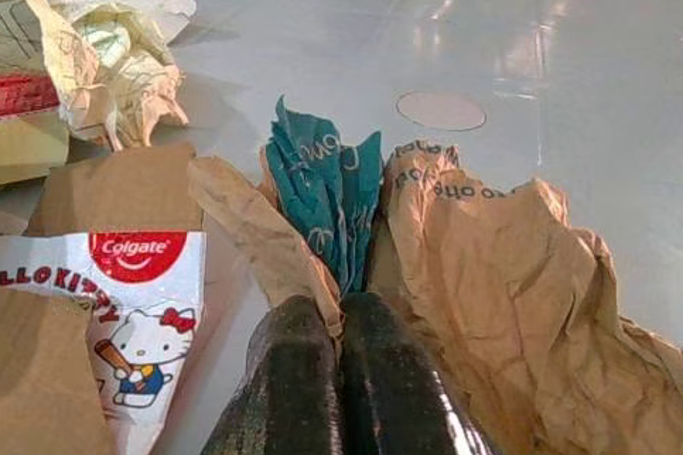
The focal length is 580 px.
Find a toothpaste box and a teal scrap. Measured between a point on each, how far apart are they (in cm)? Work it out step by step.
Toothpaste box: pixel (129, 294), depth ≈ 16.9 cm
Teal scrap: pixel (323, 173), depth ≈ 11.7 cm
Offset in the image plane ≈ 5.9 cm
Depth offset = 16.9 - 11.7 = 5.2 cm
Total distance = sqrt(offset in the image plane^2 + depth offset^2) = sqrt(5.9^2 + 5.2^2) = 7.9 cm
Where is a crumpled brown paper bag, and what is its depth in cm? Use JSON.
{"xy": [504, 294], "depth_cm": 10.7}
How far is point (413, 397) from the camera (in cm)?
6.5
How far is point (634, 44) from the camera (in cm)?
40.1
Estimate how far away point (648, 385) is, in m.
0.088
